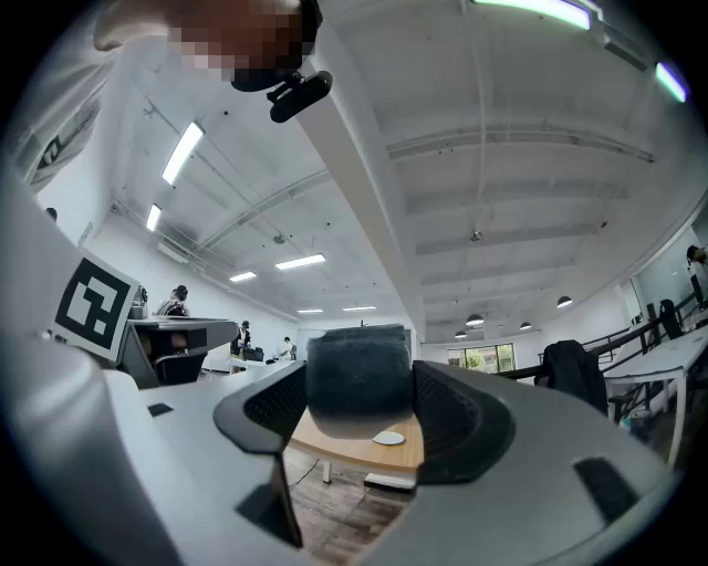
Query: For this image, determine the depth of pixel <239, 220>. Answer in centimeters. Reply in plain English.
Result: The camera sees pixel <239, 220> at a depth of 302.2 centimeters.
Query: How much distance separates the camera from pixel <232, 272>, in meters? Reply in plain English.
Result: The camera is separated from pixel <232, 272> by 5.147 meters.
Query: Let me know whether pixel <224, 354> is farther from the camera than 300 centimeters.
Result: yes
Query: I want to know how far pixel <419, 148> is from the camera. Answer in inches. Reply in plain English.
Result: The depth of pixel <419, 148> is 66.4 inches.
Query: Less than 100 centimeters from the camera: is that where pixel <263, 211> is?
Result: no
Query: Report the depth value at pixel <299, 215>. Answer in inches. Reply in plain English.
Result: The distance between the lens and pixel <299, 215> is 123.8 inches.
